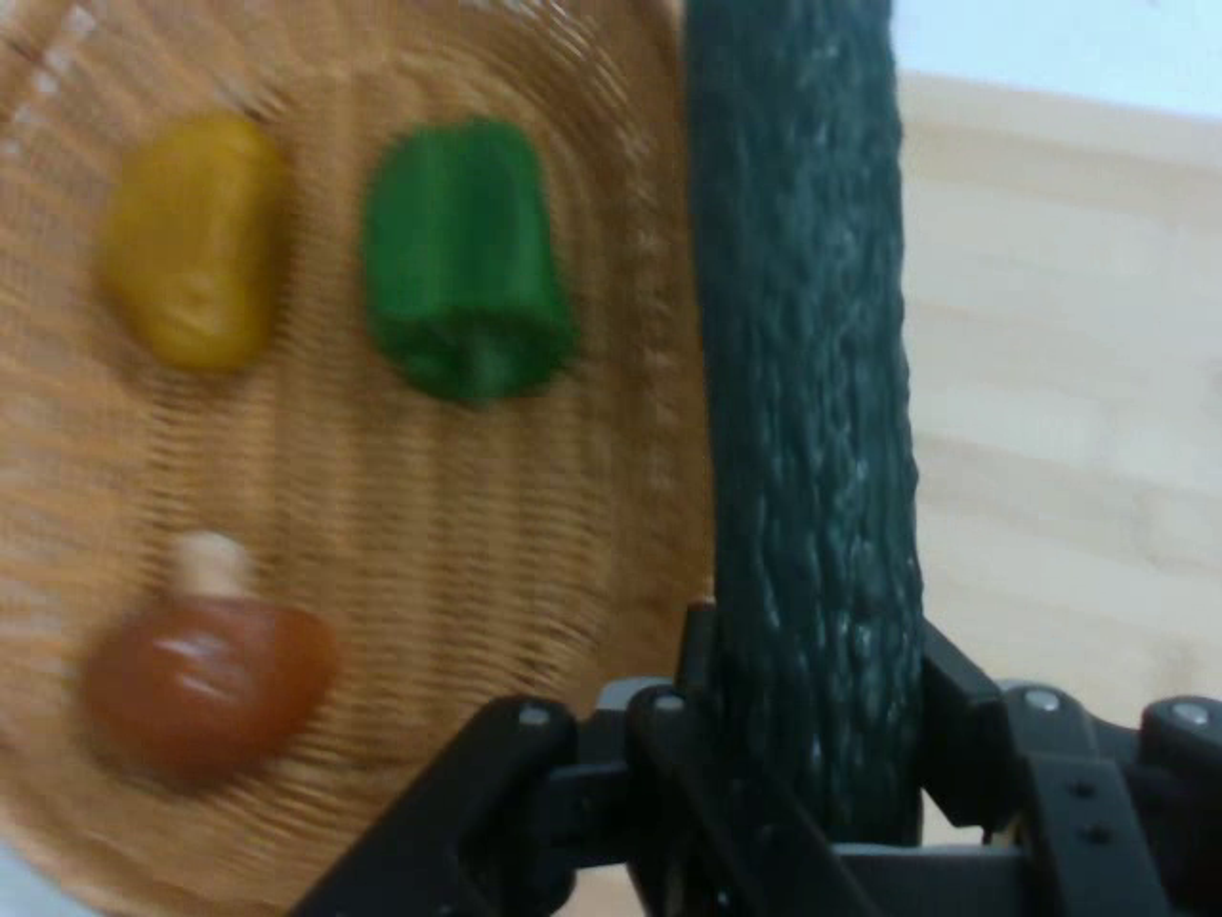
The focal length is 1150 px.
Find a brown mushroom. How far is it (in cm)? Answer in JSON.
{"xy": [199, 684], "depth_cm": 34.3}
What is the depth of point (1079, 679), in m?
0.37
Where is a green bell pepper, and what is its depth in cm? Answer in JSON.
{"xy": [464, 258], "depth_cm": 35.2}
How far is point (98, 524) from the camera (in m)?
0.40
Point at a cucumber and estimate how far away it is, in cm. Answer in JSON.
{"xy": [808, 384], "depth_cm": 14.3}
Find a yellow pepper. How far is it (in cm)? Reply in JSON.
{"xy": [195, 235], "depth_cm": 37.7}
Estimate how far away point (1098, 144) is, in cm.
41.1
